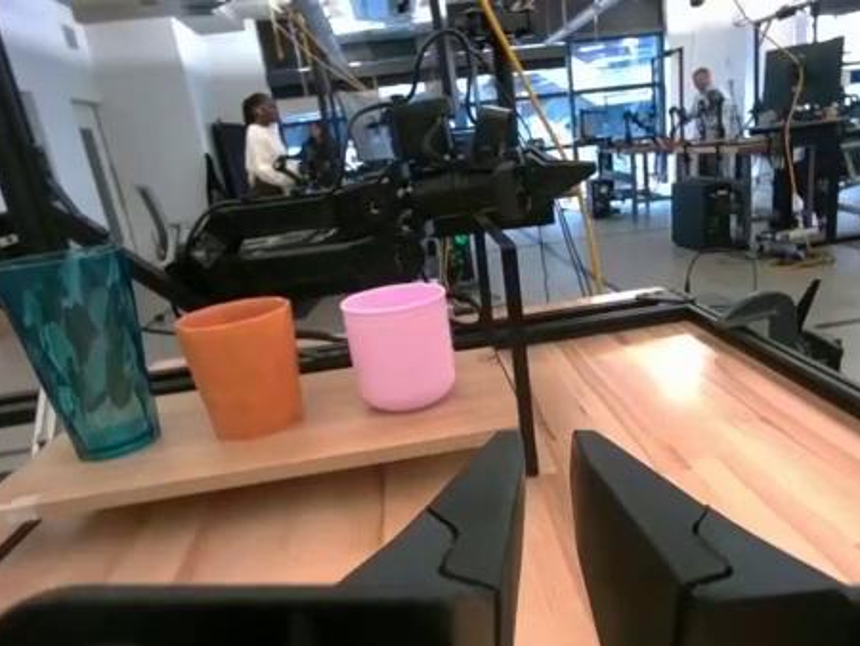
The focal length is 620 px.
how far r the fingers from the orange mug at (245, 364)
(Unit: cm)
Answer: 40.8
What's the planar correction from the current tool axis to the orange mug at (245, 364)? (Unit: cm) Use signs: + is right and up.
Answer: [-20.0, -12.0]
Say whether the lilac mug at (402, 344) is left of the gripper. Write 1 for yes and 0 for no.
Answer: 1
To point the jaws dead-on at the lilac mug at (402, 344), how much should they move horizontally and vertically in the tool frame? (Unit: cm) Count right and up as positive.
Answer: [-8.4, -11.1]
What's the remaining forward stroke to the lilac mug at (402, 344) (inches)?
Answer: 14.0
